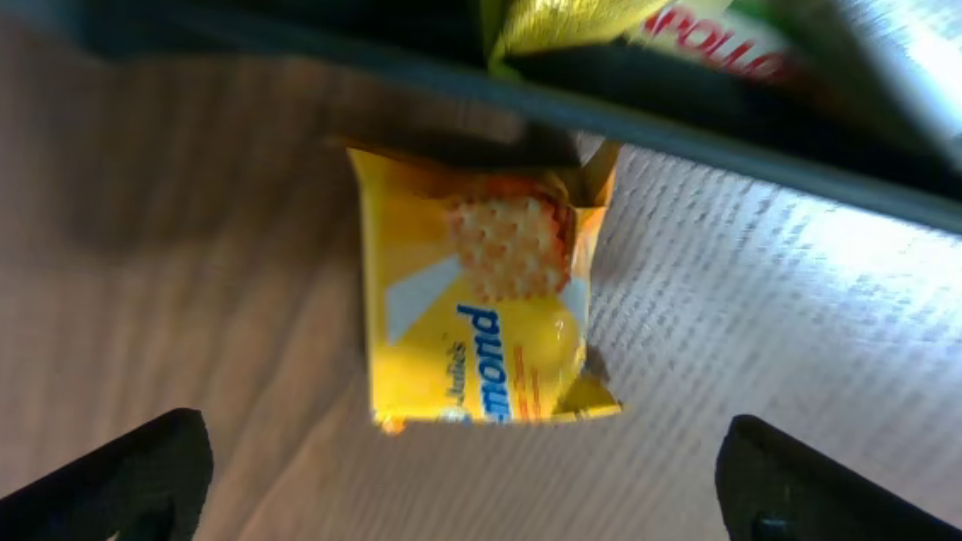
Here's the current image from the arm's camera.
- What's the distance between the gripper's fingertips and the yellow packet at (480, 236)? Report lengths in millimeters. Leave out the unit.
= 39
